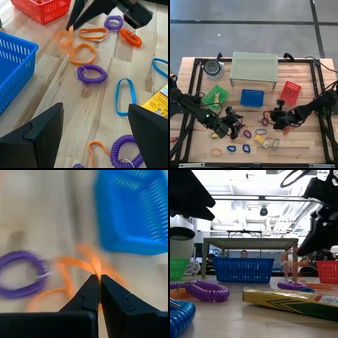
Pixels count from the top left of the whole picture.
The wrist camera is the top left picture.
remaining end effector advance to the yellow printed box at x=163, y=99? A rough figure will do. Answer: 13 cm
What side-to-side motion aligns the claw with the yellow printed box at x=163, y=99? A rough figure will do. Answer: right 12 cm
